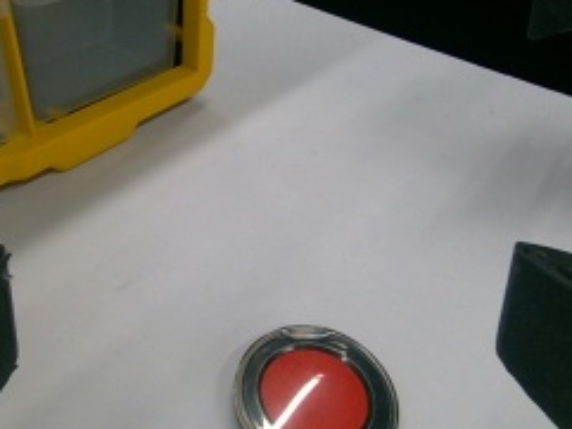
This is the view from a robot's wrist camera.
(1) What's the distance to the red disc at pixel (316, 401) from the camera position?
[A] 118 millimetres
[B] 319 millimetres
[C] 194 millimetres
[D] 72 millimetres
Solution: C
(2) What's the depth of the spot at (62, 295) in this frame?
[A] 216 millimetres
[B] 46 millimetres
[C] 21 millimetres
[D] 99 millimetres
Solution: A
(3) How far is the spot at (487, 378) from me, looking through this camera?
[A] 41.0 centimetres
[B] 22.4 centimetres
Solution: B
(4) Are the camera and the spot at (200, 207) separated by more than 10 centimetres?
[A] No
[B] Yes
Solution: B
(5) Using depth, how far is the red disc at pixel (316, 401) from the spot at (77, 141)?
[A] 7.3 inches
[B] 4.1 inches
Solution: A
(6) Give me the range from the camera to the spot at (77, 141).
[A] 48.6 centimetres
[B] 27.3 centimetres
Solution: B
